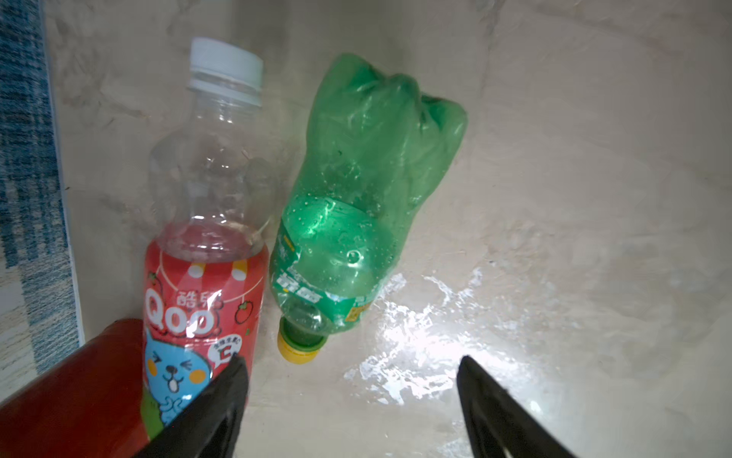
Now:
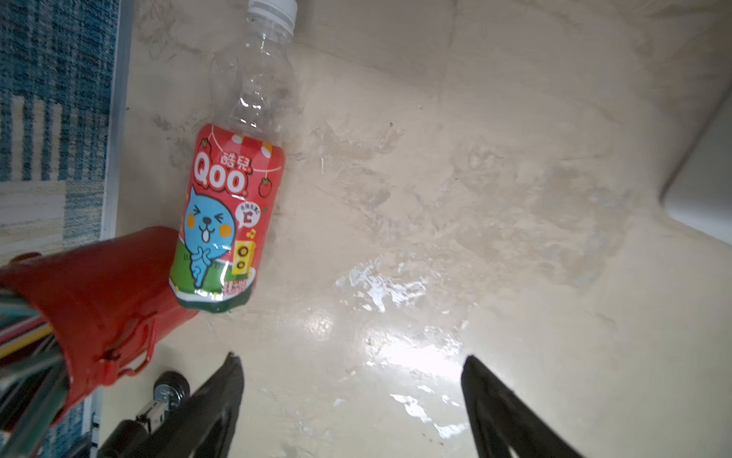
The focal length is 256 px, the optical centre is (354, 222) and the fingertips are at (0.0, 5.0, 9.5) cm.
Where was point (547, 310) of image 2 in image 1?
[603, 405]
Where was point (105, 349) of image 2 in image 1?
out of view
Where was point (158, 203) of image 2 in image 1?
[126, 295]
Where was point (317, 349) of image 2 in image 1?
[327, 441]
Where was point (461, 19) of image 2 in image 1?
[500, 53]
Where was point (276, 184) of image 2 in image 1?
[259, 297]
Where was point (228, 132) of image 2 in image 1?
[182, 262]
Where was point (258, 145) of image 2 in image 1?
[227, 270]
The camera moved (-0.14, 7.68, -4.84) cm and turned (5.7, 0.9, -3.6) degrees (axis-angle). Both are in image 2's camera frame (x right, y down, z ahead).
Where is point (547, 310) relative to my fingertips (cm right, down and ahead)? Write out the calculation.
Match in image 1: (603, 405)
Lens distortion: small
Corrected for the turn = (603, 405) rotated by (-5.7, -0.9, 3.6) degrees = (602, 460)
Shift in y = 460 - 310 = 150 px
Pixels from centre = 460 - 222 = 238 px
Depth = (focal length * move down - pixels from centre * move ahead) / shift = (256 * 7.68 - 238 * (-4.84)) / 150 = (1966.08 - (-1151.92)) / 150 = 3118 / 150 = 20.8 cm
Right of the camera: about 15.7 cm
Down from the camera: about 6.7 cm
From the fingertips = (right, down, depth) - fingertips = (15.7, 6.7, 20.8) - (0.0, 5.0, 9.5) = (15.7, 1.7, 11.3) cm
Is that point where the fingertips would close? no
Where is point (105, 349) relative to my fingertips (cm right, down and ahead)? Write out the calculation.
Match in image 1: out of view, so can't triangulate
Depth: about 14.8 cm
Right of the camera: about -14.5 cm
Down from the camera: about 6.9 cm
From the fingertips = (right, down, depth) - fingertips = (-14.5, 6.9, 14.8) - (0.0, 5.0, 9.5) = (-14.5, 1.9, 5.3) cm
Is that point where the fingertips would close? no
